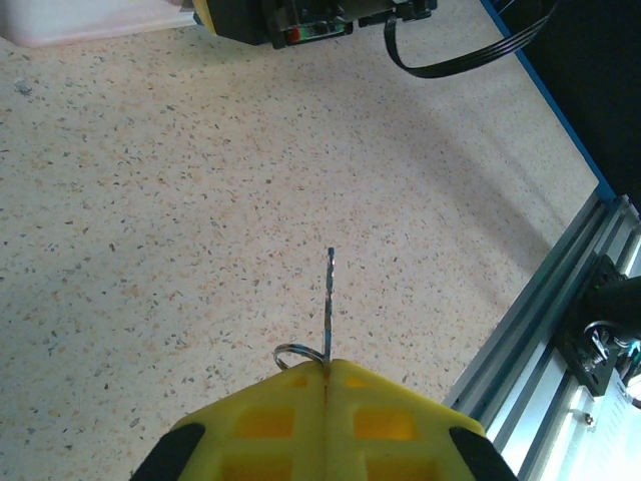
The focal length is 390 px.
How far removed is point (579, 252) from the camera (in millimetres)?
471

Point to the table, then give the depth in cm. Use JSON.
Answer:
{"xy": [151, 200], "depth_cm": 21.1}

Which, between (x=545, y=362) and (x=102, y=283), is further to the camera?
(x=545, y=362)

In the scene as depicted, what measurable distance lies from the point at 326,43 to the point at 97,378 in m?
0.313

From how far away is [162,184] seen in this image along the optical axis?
0.218 meters

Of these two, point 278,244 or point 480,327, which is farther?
point 480,327

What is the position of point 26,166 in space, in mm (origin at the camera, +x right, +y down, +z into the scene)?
(-140, -35, 184)

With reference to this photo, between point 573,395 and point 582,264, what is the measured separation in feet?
0.573

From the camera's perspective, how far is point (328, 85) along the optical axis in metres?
0.327

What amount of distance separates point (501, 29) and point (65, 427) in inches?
29.17

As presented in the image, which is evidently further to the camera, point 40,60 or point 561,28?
point 561,28

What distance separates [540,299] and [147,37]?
404 millimetres

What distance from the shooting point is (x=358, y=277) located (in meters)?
0.269

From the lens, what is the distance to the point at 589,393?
0.365 m

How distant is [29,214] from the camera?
0.178 m

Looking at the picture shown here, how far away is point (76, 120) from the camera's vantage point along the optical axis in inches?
8.06

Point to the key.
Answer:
(329, 296)

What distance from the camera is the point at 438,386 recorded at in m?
0.271

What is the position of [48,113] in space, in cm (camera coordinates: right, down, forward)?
(-14.0, -6.5, 19.9)
